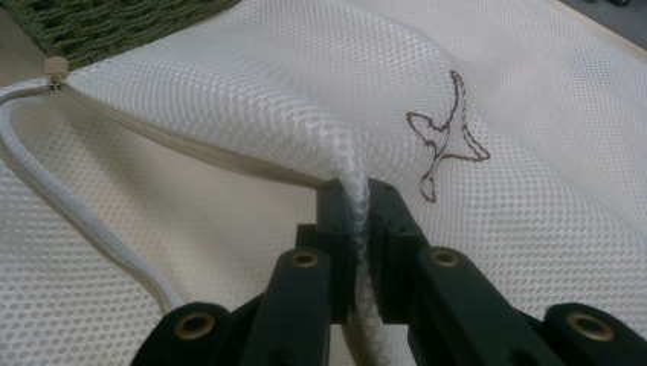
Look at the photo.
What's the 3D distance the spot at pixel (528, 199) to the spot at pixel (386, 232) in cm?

Around 15.0 centimeters.

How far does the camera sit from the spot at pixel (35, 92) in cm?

Around 16.5 centimeters.

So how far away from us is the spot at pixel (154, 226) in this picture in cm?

Around 18.7 centimeters.

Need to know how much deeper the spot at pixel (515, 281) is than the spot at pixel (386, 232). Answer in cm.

Around 9.6 centimeters.

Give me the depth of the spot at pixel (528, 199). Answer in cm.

Around 18.8 centimeters.

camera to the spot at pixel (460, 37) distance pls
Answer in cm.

Around 30.0 centimeters.

